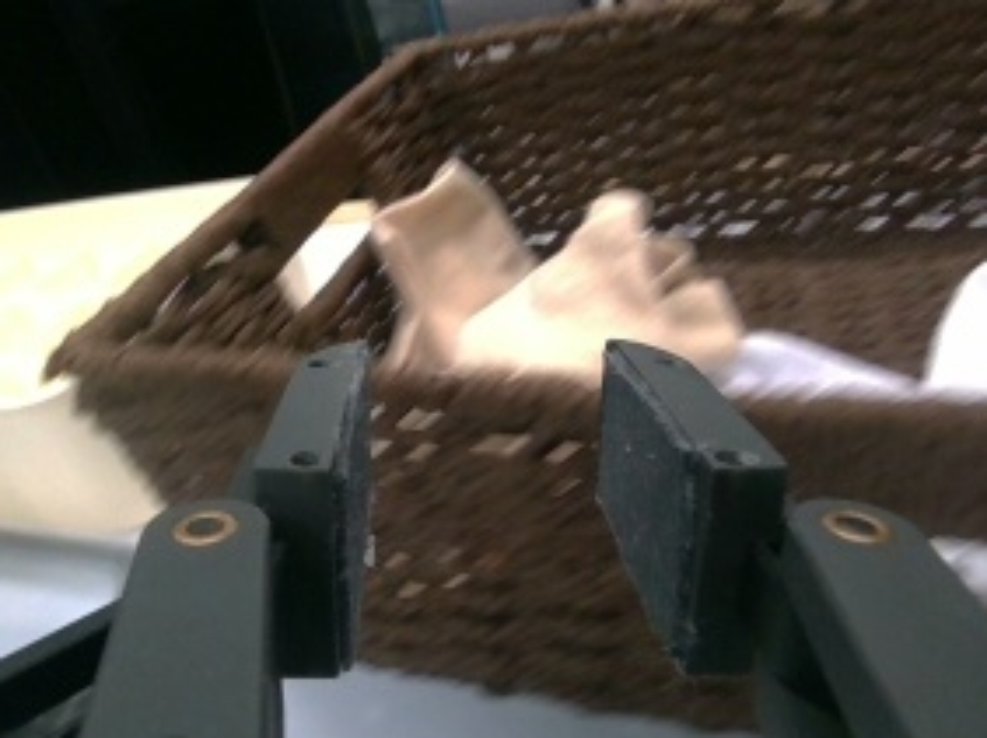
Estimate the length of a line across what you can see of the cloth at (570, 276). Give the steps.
Actual span ≈ 12.1 cm
Edge pixels: (387, 262), (722, 288)
Span in the image = √((722 − 387)² + (288 − 262)²) = 336 px
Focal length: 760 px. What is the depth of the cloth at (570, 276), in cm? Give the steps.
Distance from the camera = focal length × actual span ÷ span in the image = 760 × 12.1 ÷ 336 = 27.4 cm
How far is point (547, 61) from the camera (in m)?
0.349
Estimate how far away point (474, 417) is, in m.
0.140
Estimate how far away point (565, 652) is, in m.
0.192
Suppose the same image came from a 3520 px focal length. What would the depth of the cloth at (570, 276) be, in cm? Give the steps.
Distance from the camera = focal length × actual span ÷ span in the image = 3520 × 12.1 ÷ 336 = 126.8 cm
